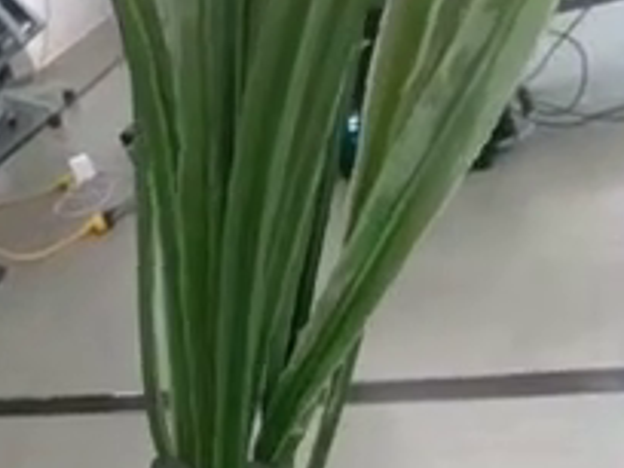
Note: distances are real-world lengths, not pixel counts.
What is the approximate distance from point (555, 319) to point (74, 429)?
105.3 centimetres

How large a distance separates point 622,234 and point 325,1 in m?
2.222

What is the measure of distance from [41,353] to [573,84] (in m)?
1.670

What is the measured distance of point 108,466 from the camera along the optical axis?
2032 millimetres

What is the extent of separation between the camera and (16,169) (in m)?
4.069

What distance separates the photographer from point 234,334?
0.106 m

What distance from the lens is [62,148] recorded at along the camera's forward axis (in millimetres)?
4118

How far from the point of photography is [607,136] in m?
2.695

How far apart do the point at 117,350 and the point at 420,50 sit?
2.421 meters

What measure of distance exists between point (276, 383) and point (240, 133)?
28 millimetres

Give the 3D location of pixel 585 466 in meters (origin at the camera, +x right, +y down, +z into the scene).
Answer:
(0.428, 0.374, 1.645)

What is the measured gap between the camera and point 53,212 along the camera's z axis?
3.525 m

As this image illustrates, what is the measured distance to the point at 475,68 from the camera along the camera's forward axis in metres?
0.115

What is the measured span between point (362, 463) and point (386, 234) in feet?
5.698

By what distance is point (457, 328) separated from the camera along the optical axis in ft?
6.884

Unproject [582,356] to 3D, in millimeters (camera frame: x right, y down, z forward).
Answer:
(481, 228, 1898)

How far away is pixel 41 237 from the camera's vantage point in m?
3.299

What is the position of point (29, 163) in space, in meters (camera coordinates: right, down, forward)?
(-1.194, -0.300, 4.084)
